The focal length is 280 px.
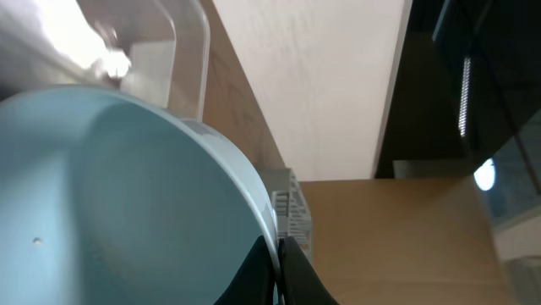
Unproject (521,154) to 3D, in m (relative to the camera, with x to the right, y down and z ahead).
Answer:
(1.857, 0.013, 2.021)

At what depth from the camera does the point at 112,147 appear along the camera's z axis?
123 millimetres

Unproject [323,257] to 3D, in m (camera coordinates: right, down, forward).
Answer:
(0.207, 0.426, 1.114)

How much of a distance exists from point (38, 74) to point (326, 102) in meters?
0.66

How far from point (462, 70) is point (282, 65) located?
0.55m

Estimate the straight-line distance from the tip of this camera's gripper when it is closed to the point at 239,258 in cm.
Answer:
3.8

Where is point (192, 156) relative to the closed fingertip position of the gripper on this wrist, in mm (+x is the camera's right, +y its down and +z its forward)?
(-34, -32, 24)

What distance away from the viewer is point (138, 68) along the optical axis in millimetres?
270

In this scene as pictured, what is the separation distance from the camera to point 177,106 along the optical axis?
0.25 meters

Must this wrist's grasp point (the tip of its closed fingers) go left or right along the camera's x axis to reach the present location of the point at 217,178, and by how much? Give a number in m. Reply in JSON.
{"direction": "left", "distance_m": 0.023}

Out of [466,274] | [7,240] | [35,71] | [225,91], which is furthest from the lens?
[466,274]

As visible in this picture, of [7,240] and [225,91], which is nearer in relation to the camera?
[7,240]

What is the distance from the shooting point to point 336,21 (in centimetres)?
54.8

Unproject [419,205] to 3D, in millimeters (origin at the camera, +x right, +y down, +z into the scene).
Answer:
(602, 214, 1116)

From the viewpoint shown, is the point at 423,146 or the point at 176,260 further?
the point at 423,146

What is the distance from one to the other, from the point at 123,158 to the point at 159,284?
6.7 centimetres

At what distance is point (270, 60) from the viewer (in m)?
0.65

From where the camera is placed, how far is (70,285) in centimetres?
12.5

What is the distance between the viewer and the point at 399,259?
1043mm

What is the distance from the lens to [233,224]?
124 mm

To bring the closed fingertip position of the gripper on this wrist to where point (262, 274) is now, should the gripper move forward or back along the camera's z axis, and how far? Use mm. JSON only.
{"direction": "back", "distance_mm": 28}

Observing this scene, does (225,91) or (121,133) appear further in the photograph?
(225,91)

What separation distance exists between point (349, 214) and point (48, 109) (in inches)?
46.41

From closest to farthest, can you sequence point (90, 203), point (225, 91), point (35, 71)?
point (90, 203) < point (35, 71) < point (225, 91)

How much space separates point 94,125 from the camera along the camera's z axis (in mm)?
113

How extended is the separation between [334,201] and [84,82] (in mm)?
1102

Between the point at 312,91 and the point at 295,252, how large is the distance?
27.20 inches
